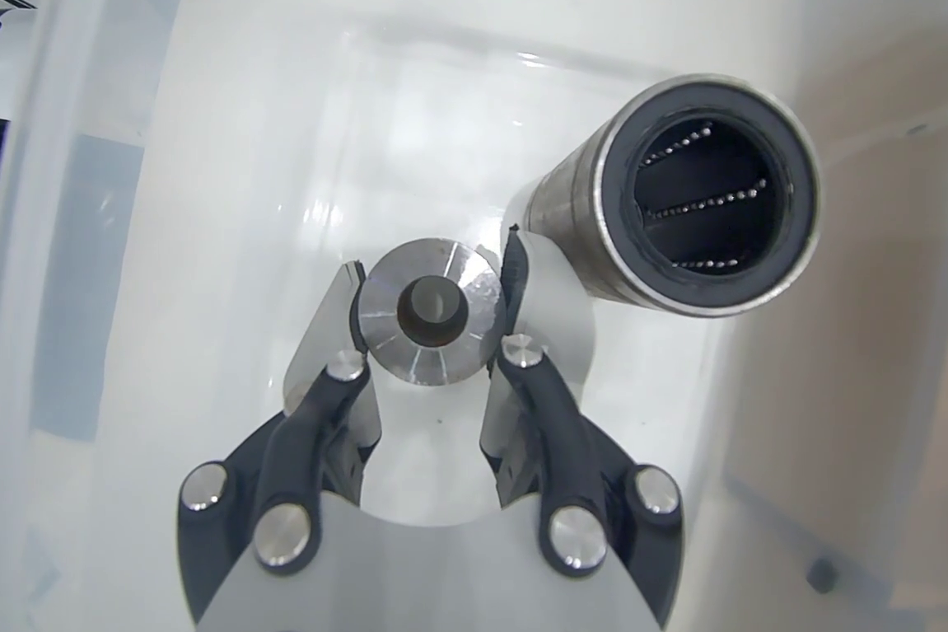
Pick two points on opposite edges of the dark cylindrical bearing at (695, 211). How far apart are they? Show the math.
True size ≈ 5.0 cm
Edge pixels: (612, 118), (772, 298)
Apparent size = sqrt((772 - 612)^2 + (298 - 118)^2) = 241 px
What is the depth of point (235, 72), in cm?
14.8
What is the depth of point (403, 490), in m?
0.147
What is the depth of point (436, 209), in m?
0.149
